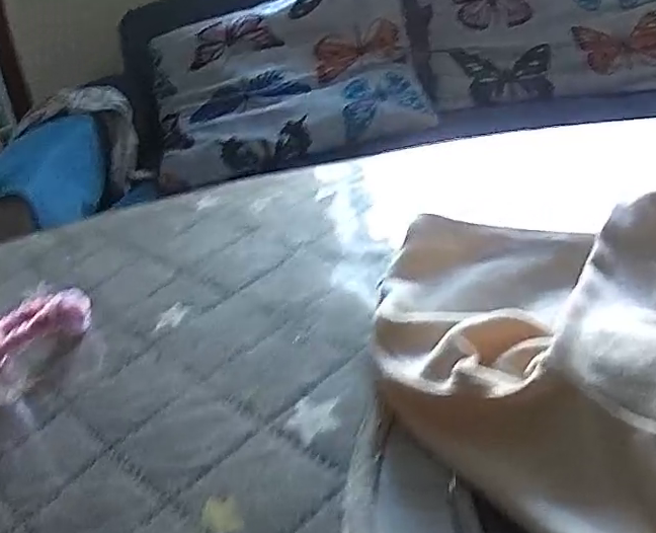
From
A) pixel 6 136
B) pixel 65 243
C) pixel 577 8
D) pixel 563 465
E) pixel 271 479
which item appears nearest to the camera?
pixel 563 465

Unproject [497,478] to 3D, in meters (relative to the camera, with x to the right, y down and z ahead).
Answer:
(0.059, 0.075, 0.255)

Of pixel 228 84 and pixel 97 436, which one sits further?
pixel 228 84

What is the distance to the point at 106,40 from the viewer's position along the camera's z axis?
198.2 centimetres

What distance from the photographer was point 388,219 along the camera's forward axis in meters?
0.47

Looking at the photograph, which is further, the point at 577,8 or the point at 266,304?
the point at 577,8

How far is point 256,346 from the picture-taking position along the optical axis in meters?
0.38

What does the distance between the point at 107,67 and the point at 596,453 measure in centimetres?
201.0

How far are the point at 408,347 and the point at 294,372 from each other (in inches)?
2.40

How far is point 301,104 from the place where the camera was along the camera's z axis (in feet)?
5.34

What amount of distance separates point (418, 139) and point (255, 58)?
0.46 metres

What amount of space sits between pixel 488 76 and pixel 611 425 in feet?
5.03

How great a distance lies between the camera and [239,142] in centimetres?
159.8

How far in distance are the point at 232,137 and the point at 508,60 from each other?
64.2 centimetres

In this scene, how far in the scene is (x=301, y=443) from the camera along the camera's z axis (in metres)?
0.30

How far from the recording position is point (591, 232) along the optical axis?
1.255 feet

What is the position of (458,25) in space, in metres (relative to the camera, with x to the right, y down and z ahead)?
(0.280, -0.568, 1.684)

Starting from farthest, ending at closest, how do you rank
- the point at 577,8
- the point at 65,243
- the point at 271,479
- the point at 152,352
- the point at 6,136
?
the point at 6,136, the point at 577,8, the point at 65,243, the point at 152,352, the point at 271,479

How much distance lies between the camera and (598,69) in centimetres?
162.0

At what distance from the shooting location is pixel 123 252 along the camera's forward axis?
0.53 m

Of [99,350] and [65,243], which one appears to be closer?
[99,350]

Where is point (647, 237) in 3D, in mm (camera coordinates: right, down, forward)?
(158, -18, 352)

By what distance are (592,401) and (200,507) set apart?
0.16 metres
